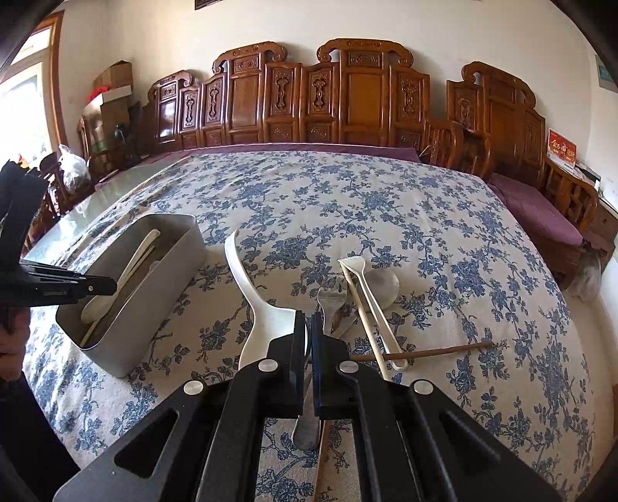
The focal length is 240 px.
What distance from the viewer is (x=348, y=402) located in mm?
65

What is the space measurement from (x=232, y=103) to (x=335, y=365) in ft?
5.227

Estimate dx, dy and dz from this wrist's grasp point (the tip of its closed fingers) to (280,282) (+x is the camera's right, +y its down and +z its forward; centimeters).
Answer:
(-3.0, -1.3, 12.8)

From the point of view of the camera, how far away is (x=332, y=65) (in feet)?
3.168

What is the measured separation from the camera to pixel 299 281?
0.844 ft

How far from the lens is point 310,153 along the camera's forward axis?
62.5 centimetres

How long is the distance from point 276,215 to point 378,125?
103.7cm

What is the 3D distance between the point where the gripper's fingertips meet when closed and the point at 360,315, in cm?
10.3

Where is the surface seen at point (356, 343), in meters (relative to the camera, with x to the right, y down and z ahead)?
(0.043, 0.072, 0.198)

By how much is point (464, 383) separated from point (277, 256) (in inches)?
9.70

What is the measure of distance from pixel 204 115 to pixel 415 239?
5.241 ft

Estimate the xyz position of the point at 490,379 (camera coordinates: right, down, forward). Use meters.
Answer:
(0.168, 0.108, 0.149)

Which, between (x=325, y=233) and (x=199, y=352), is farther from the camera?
(x=325, y=233)

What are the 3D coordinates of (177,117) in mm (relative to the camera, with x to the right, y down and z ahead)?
(-962, -1060, 1326)

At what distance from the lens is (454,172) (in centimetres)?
54.5

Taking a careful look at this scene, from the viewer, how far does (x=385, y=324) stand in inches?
7.93

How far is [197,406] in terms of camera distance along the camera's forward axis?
0.056m

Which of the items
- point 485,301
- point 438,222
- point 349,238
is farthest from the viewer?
point 438,222

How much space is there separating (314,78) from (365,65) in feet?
0.970

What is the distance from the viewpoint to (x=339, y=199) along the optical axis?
0.402 metres

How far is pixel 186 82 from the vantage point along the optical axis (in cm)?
117.5

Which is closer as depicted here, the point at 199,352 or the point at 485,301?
the point at 199,352

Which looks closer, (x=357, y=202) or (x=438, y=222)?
(x=438, y=222)

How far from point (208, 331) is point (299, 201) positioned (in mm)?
266

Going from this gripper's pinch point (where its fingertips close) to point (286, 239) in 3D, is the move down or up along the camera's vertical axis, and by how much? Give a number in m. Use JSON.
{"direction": "up", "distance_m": 0.065}

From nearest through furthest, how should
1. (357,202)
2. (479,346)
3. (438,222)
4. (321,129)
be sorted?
(479,346) → (438,222) → (357,202) → (321,129)

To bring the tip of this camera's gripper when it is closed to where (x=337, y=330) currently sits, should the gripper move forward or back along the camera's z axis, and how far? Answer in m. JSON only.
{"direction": "forward", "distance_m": 0.074}
